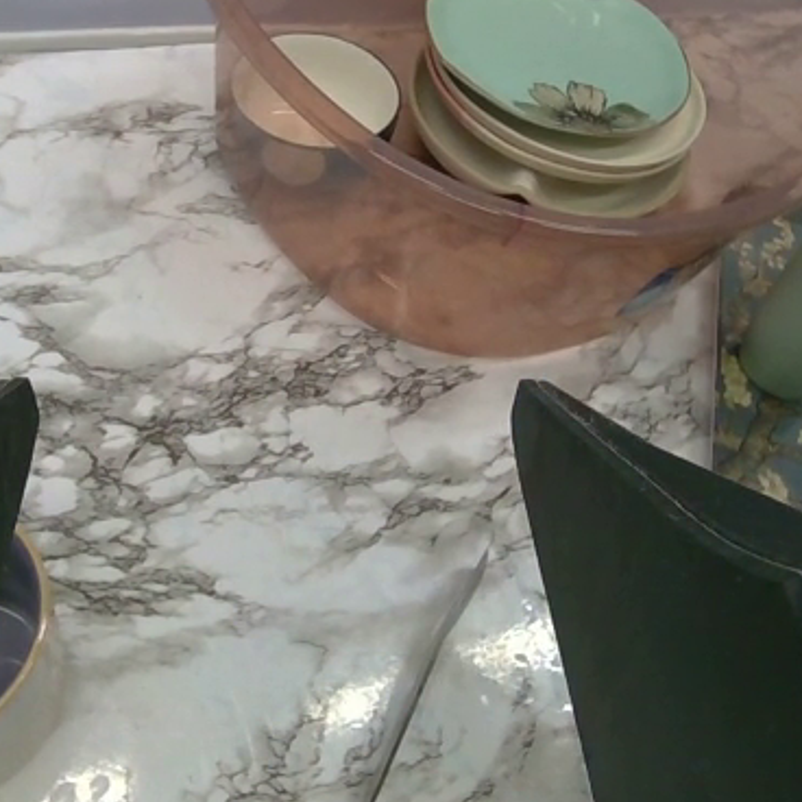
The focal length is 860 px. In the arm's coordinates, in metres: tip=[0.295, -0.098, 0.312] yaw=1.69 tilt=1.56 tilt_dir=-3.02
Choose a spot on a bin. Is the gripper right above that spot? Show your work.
Bin: pixel (478, 275)
Going straight down, the gripper lands at: (181, 754)
Offset right in the picture ≈ 0.128 m
Offset up in the picture ≈ 0.207 m
Picture right, in the arm's axes = (cos(yaw), sin(yaw)) = (cos(1.69), sin(1.69)) = (-0.119, 0.993)
Picture up, in the arm's axes = (-sin(yaw), cos(yaw)) = (-0.993, -0.119)
Move = offset right × picture right + offset up × picture up = 0.128 × (-0.119, 0.993) + 0.207 × (-0.993, -0.119) = (-0.221, 0.102) m
Target = tip + move = (0.295, -0.098) + (-0.221, 0.102) = (0.074, 0.004) m
Distance to move = √((-0.221)² + 0.102²) = 0.243 m
Lined up (within 0.02 m)? 0.243 ≥ 0.02, so no
